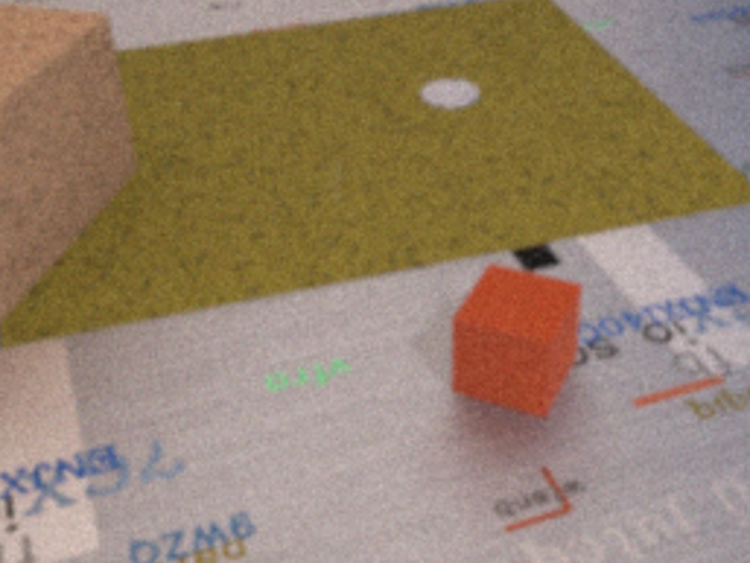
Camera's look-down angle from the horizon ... 36°
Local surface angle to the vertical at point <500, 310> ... 89°
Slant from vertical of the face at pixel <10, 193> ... 0°
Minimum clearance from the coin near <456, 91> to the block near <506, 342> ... 15.1 cm
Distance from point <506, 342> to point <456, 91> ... 19.7 cm
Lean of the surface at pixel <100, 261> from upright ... 90°
